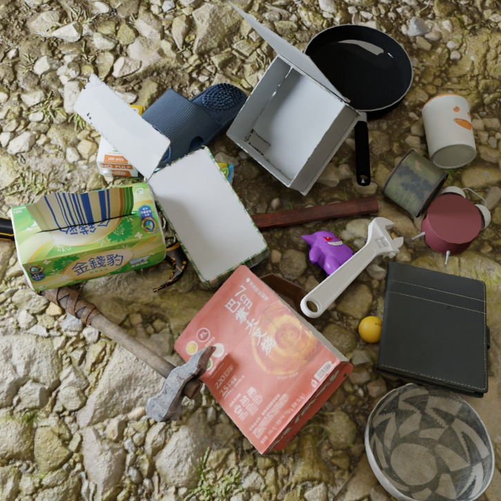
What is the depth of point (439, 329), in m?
0.944
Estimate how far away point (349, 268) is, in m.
0.952
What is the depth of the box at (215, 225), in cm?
97.3
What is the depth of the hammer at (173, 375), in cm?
90.5
